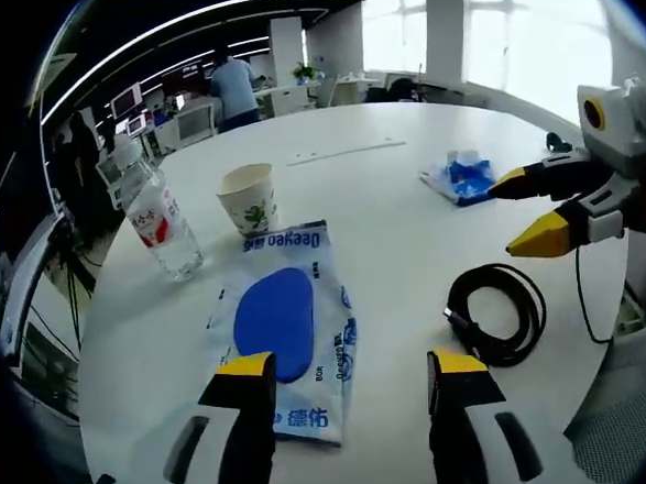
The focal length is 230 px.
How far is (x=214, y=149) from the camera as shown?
67.3cm

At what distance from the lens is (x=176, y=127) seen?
1800 mm

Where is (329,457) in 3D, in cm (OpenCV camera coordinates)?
(0.0, 14.9, 11.1)

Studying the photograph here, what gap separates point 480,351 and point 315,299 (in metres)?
0.155

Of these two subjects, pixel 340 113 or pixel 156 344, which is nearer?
pixel 156 344

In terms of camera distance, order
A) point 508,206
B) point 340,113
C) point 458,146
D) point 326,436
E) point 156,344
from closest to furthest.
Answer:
point 326,436
point 156,344
point 508,206
point 458,146
point 340,113

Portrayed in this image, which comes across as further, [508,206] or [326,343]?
[508,206]

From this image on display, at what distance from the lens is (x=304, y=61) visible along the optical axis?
4.352 m

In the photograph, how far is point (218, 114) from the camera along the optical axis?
2.106m

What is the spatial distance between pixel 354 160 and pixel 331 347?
1.214 feet

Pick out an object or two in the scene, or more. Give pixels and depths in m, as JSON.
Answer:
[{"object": "wipes pack", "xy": [283, 321], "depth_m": 0.191}]

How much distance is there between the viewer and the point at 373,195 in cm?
33.9

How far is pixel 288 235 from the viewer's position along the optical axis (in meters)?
0.257

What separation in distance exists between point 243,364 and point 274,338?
9.0cm

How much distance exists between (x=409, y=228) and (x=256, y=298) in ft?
0.644

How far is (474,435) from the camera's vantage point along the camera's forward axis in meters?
0.040

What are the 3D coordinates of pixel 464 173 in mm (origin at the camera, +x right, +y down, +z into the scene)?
(238, -122, 332)

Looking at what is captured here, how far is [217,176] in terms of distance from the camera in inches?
18.82
